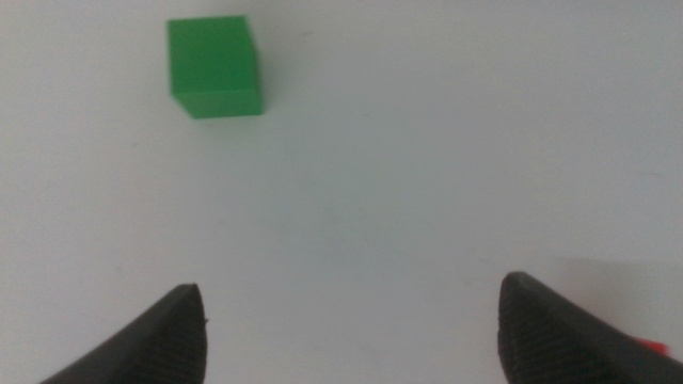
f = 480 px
Depth estimate for the green cube at pixel [215, 66], please.
A. 16 centimetres
B. 8 centimetres
C. 31 centimetres
D. 59 centimetres
Answer: C.
Range to point [531, 51]?
A. 154 centimetres
B. 75 centimetres
C. 36 centimetres
D. 18 centimetres
Answer: C.
What is the distance between the camera and point [6, 350]?
A. 15 centimetres
B. 32 centimetres
Answer: B.
